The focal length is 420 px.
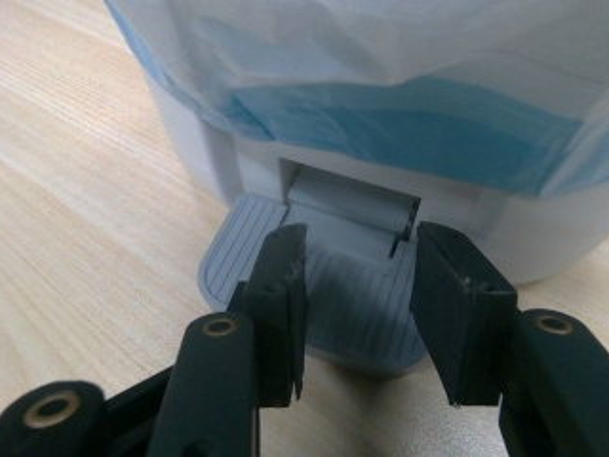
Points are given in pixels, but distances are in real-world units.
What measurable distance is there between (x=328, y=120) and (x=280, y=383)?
49 mm

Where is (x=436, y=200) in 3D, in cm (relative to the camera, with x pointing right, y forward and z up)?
(2.9, 8.9, 0.6)

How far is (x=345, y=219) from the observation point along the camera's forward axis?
4.32 inches

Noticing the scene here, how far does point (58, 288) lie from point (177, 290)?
3.7 cm

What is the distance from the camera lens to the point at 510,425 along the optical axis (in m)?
0.063

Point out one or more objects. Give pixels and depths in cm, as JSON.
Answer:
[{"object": "foot pedal", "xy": [320, 305], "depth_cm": 9.6}]

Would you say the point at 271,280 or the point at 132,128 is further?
the point at 132,128

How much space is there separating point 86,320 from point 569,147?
128 millimetres

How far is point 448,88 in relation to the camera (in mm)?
62

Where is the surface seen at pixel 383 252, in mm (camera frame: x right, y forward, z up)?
(20, 102, -6)

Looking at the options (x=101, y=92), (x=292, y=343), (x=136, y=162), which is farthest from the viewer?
(x=101, y=92)

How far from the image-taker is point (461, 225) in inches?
3.57

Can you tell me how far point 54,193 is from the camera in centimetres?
15.4

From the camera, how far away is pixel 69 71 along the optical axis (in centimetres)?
20.3

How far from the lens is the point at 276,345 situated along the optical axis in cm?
7.0

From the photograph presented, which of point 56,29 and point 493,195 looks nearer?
point 493,195

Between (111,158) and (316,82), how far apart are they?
12.8 centimetres

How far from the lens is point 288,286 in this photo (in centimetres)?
7.1
